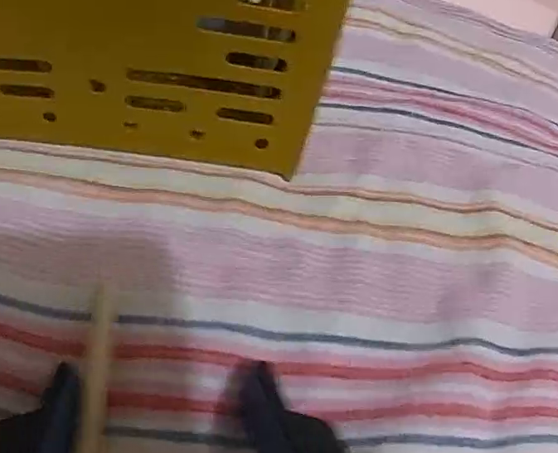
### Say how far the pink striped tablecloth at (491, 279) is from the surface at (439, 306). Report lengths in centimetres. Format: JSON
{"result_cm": 2.9}

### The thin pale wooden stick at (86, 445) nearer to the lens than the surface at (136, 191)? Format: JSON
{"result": true}

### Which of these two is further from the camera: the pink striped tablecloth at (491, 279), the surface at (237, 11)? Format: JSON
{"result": "pink striped tablecloth at (491, 279)"}

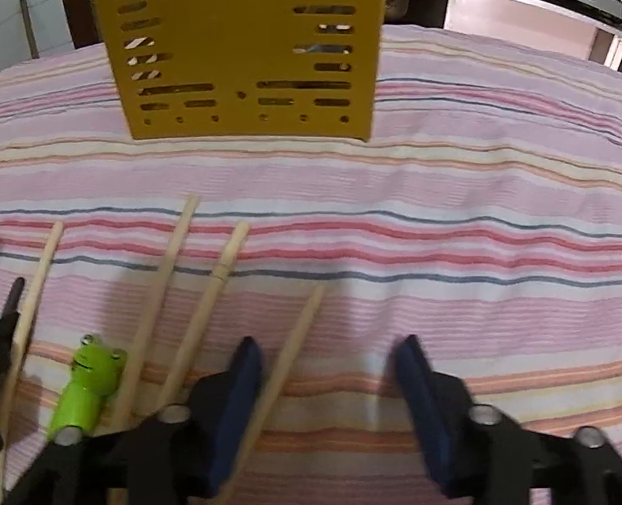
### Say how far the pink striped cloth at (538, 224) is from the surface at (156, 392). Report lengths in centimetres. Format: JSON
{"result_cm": 18.0}

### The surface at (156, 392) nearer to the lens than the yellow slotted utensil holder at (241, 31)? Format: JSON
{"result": true}

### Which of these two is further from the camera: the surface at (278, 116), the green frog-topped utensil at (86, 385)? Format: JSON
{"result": "surface at (278, 116)"}

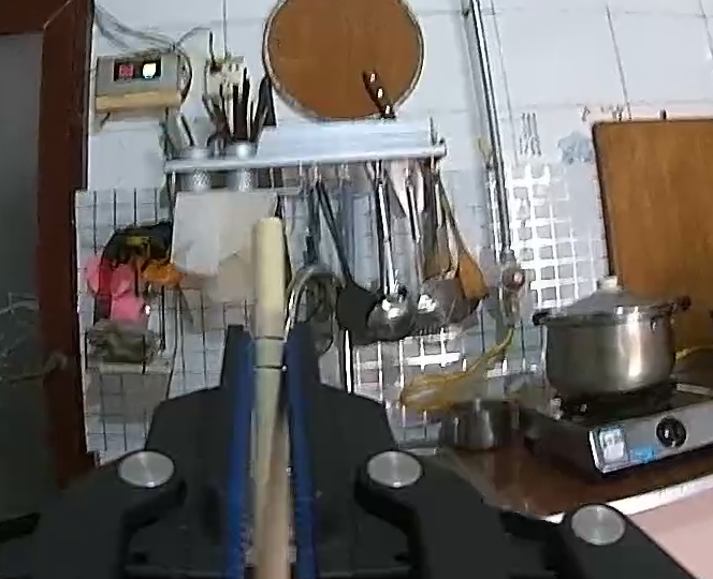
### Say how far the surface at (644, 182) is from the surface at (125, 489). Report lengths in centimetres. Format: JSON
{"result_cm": 163.6}

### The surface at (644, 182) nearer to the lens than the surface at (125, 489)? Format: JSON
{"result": false}

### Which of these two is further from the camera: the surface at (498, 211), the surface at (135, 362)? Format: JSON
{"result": "surface at (498, 211)"}

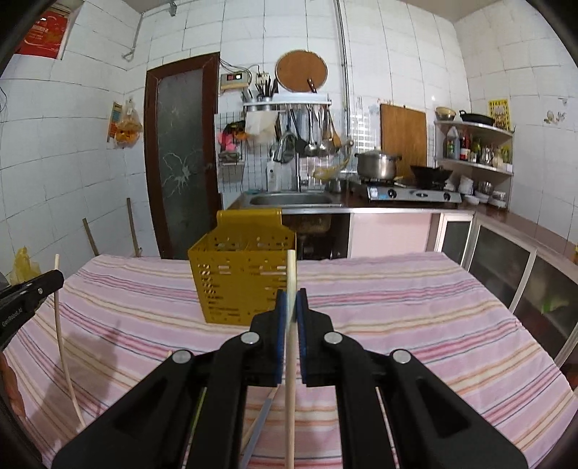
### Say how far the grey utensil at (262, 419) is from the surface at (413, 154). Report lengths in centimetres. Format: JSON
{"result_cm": 186.4}

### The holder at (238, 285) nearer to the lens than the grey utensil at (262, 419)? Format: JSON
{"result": false}

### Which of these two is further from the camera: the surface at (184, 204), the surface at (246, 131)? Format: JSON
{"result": "surface at (184, 204)"}

